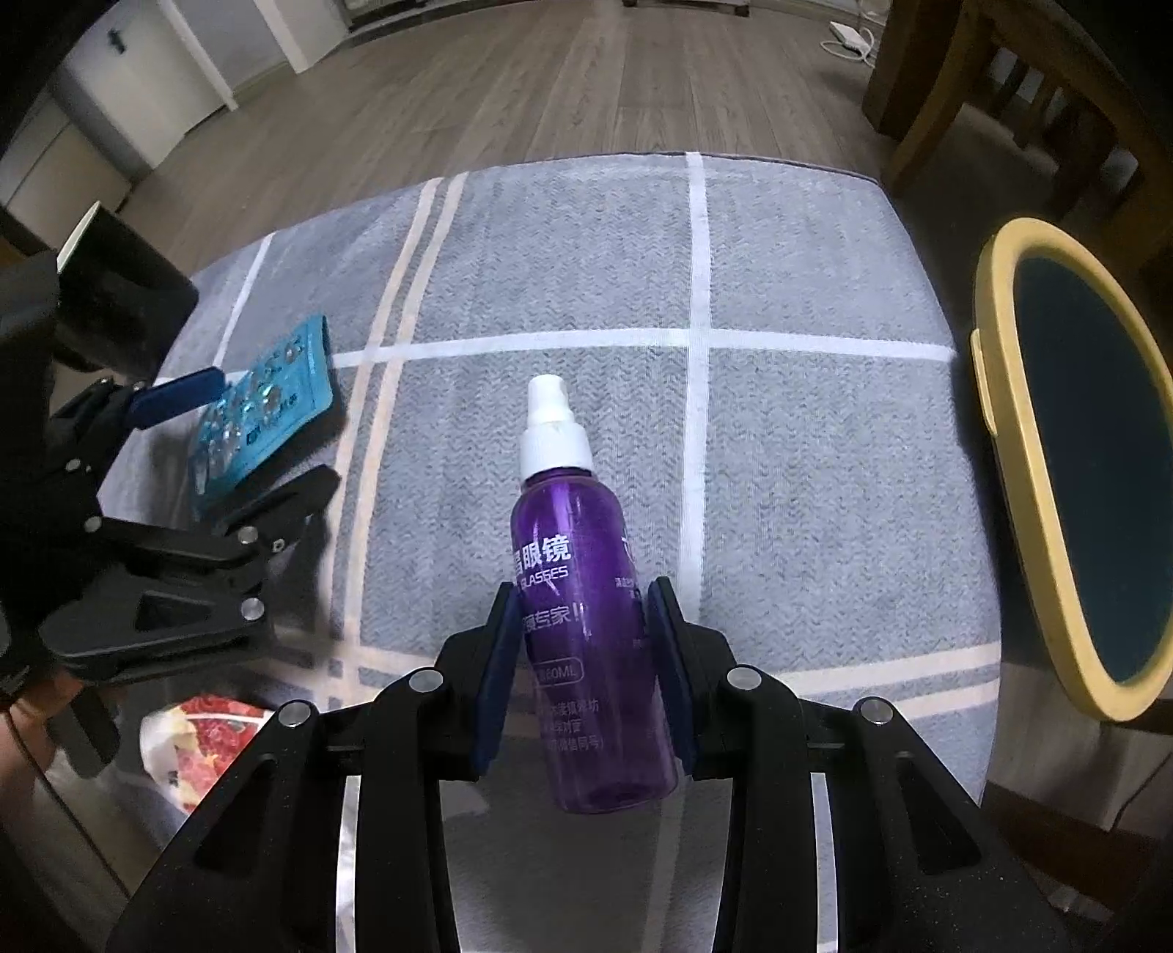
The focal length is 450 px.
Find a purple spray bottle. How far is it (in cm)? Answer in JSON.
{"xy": [580, 609], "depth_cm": 10.2}
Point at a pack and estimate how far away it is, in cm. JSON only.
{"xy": [257, 411], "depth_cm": 15.5}
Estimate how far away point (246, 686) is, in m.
0.139
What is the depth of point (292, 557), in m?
0.152
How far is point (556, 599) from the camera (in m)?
0.103
